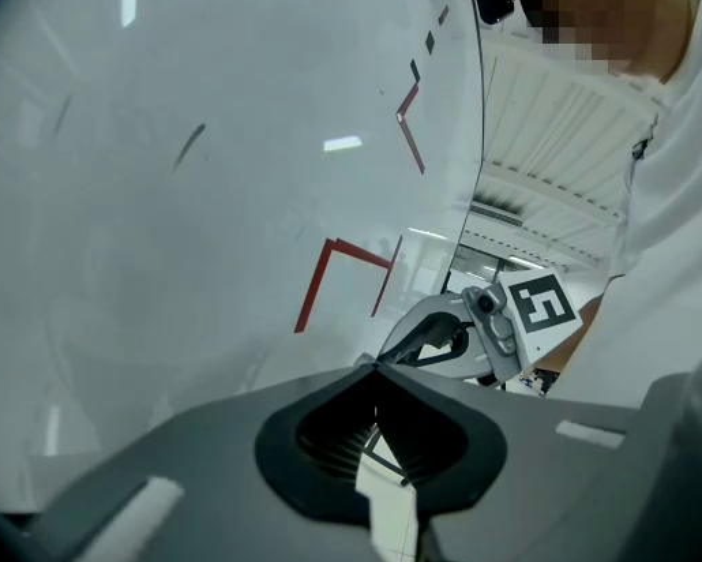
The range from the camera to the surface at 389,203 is 21.6 centimeters.
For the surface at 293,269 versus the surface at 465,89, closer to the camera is the surface at 293,269.
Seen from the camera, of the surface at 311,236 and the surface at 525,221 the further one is the surface at 525,221.
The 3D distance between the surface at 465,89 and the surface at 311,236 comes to 48.4 centimeters.
